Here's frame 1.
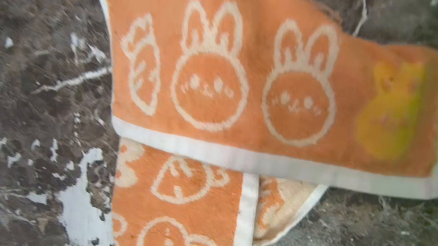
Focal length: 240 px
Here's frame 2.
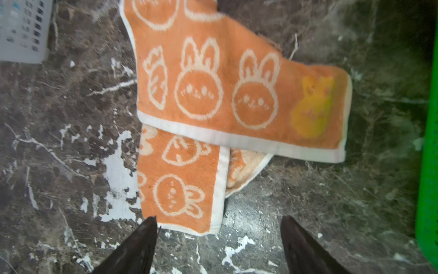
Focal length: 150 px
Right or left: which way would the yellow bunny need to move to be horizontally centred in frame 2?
left

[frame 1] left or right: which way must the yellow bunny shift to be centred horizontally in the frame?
left

